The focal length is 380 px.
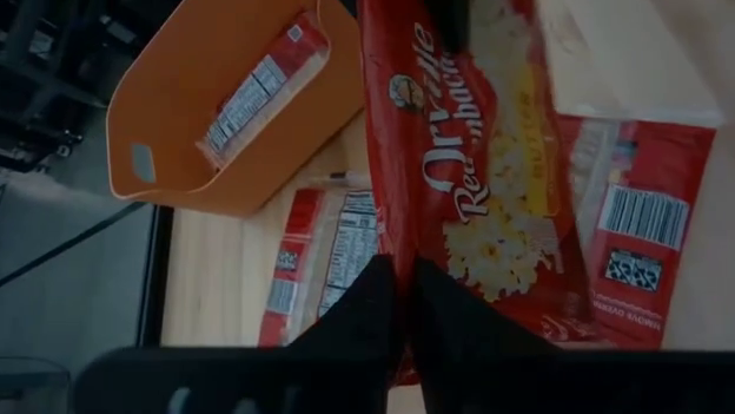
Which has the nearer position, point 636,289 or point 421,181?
point 421,181

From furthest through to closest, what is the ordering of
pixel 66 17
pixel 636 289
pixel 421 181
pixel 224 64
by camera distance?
pixel 66 17 → pixel 224 64 → pixel 636 289 → pixel 421 181

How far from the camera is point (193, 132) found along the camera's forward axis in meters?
0.462

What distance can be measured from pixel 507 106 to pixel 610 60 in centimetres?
17.9

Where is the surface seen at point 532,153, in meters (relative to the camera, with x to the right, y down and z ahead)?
(0.058, -0.019, 0.134)

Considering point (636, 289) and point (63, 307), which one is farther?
point (63, 307)

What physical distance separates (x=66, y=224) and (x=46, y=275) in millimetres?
371

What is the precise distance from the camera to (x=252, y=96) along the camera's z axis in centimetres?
39.4

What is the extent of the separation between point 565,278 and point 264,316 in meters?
0.267

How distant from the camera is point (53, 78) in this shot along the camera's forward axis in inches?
113.61

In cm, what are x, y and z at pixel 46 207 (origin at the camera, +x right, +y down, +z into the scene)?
(-259.6, 0.0, 307.1)

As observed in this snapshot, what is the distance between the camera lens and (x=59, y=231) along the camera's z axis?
2788 mm

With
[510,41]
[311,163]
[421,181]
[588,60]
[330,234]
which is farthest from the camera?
[311,163]

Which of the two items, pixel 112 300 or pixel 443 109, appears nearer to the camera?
pixel 443 109

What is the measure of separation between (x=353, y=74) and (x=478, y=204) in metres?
0.235

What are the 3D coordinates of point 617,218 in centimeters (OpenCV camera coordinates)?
(13.8, 0.6, 20.7)

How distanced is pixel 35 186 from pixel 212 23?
3995 mm

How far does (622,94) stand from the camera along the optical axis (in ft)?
0.796

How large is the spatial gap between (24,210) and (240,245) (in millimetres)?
4048

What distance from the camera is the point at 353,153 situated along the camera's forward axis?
13.92 inches

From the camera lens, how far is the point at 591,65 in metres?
0.260

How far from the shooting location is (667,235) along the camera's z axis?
19.6cm

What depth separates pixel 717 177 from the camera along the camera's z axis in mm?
202
